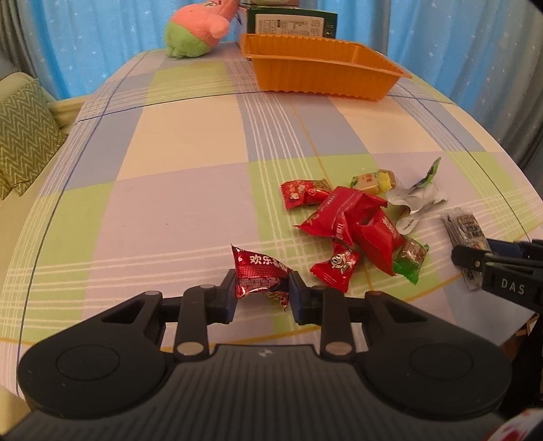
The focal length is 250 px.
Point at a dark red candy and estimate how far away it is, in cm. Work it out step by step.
Pixel: (298, 192)
Edges: (283, 196), (330, 187)
Span in the image = sqrt((330 - 283)^2 + (196 - 187)^2) = 48 px
Physical span: about 4.3 cm
Depth = focal length * physical span / span in the image = 250 * 4.3 / 48 = 22.4 cm
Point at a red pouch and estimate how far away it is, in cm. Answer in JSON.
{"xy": [334, 271], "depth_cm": 16.8}
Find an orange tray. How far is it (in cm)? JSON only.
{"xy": [287, 63], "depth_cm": 30.4}
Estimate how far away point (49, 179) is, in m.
0.23
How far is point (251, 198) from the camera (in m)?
0.23
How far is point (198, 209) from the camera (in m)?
0.22
